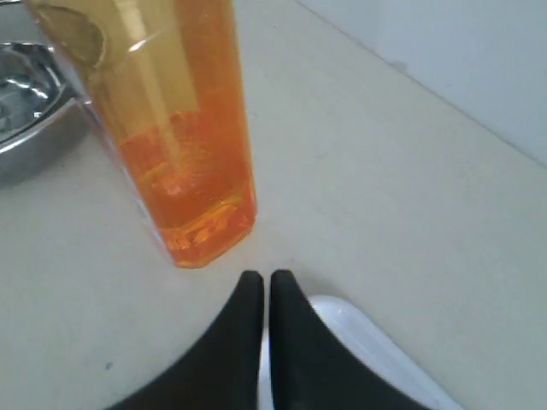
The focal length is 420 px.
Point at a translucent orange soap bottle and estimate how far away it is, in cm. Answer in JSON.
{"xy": [156, 61], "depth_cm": 17.5}
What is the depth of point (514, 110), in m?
0.349
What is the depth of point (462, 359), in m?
0.265
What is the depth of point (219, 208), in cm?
27.5
